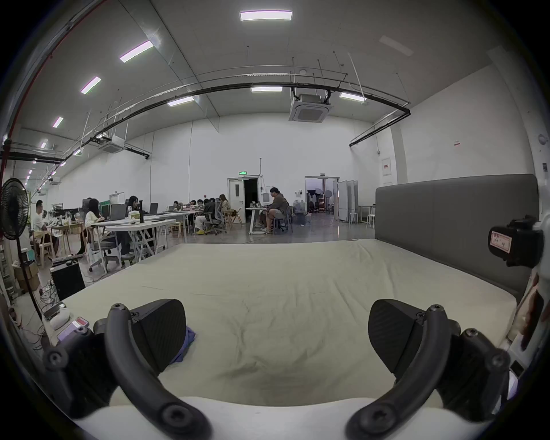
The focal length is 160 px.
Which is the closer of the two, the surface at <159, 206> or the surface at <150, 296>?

the surface at <150, 296>

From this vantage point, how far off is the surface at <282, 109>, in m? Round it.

6.5 meters

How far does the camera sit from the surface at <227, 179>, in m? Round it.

7.0 meters

